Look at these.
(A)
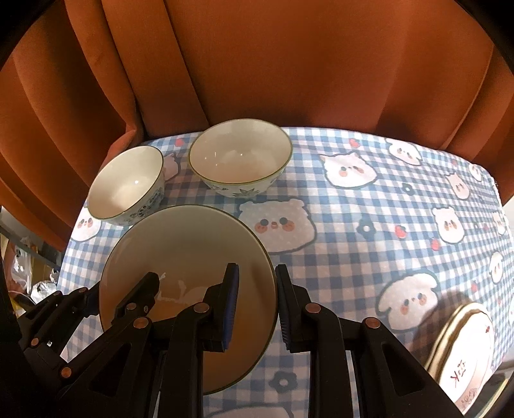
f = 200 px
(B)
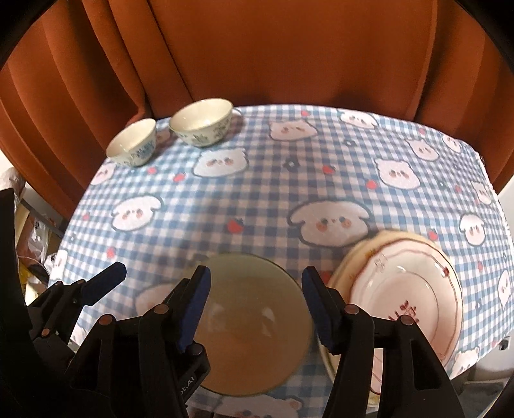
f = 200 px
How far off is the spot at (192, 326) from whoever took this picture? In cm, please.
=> 7.8
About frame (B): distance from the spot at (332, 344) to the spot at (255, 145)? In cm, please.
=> 35.2
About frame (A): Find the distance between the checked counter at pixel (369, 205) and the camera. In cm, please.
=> 25.7
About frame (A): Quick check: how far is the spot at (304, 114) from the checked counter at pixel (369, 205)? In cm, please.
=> 20.6
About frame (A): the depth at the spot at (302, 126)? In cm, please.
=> 35.4
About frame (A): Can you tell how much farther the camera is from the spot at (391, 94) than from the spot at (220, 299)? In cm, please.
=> 16.4
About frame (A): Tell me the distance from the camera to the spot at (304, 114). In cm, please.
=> 32.8
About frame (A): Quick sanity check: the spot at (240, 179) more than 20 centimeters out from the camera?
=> Yes.
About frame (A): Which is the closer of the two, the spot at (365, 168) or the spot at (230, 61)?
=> spot at (230, 61)
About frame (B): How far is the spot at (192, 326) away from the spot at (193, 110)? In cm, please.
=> 40.5
